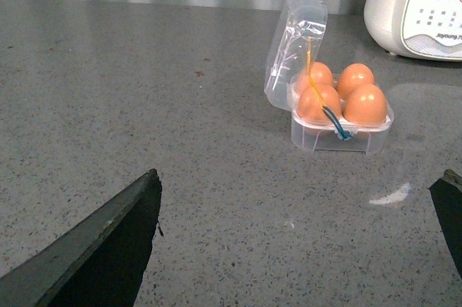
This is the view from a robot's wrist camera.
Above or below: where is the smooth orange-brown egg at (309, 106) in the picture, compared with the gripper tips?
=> above
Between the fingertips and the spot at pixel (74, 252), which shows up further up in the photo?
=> the fingertips
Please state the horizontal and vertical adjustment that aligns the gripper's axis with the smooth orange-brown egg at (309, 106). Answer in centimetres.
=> 3 centimetres right / 8 centimetres down
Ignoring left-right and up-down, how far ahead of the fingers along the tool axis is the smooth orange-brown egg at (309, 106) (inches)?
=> 8 inches
